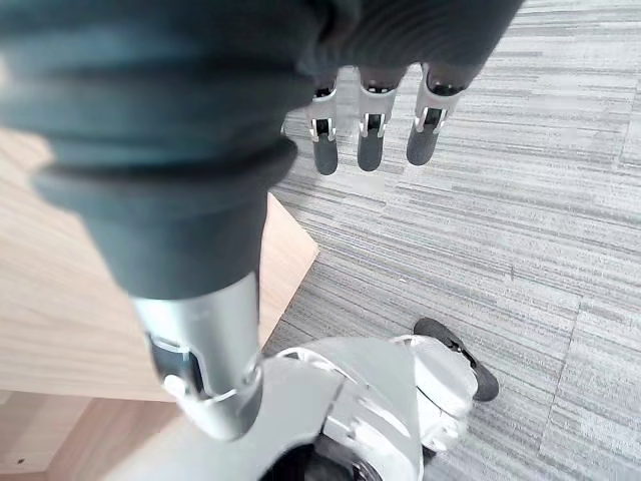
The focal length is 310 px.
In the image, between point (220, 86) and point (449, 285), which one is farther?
point (449, 285)

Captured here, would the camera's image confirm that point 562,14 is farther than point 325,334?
Yes

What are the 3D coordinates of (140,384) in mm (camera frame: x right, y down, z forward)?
(-264, 206, 508)

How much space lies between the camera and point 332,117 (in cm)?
16.0

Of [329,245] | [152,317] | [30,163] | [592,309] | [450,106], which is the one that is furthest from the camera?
[329,245]

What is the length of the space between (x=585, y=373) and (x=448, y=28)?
0.657 m

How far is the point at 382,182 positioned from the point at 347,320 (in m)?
0.372

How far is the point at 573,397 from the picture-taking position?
0.501 m

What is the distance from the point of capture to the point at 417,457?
0.625ft

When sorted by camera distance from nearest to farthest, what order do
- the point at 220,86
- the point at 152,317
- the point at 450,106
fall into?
the point at 220,86 < the point at 152,317 < the point at 450,106

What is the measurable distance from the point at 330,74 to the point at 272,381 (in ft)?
0.483

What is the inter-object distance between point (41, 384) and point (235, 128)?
486mm

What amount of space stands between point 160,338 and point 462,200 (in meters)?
0.768

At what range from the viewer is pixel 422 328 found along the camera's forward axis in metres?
0.596

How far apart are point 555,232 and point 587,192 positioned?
0.109 meters

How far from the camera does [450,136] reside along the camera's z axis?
807 millimetres

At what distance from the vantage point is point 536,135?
72.1 centimetres

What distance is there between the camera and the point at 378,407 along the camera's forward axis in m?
0.194

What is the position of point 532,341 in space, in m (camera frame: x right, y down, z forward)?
(0.396, 0.149, 0.554)

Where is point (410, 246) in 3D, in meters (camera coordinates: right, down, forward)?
(0.236, -0.022, 0.712)

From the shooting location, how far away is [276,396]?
0.166 meters

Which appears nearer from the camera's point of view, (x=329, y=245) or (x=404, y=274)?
(x=404, y=274)

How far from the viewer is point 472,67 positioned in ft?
0.319
